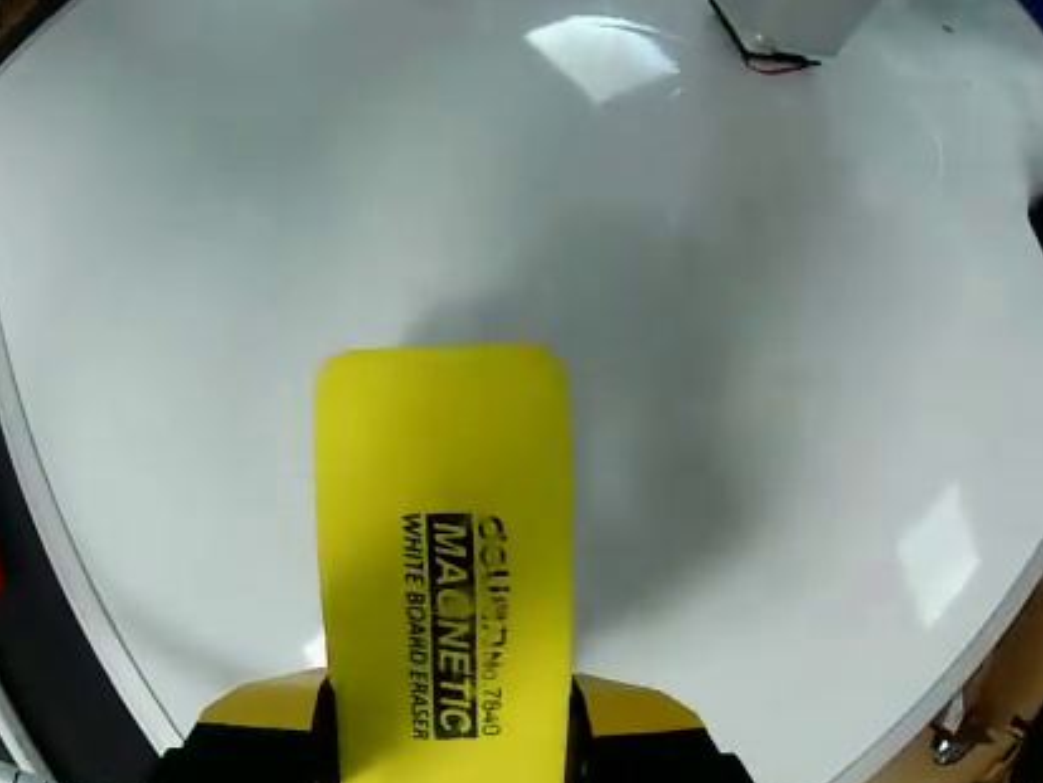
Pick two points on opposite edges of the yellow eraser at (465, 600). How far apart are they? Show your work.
Actual span ~ 4.3 cm
Edge pixels: (323, 600), (570, 600)
Span in pixels = 570 - 323 = 247 px
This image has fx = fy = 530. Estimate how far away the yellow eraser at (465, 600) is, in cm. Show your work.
Distance = focal length * actual span / span in pixels = 530 * 4.3 / 247 = 9.2 cm
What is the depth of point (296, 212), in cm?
16.0
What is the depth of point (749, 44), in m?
0.146
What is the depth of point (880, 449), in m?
0.139
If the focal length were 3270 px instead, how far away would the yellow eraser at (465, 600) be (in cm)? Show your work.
Distance = focal length * actual span / span in pixels = 3270 * 4.3 / 247 = 56.9 cm
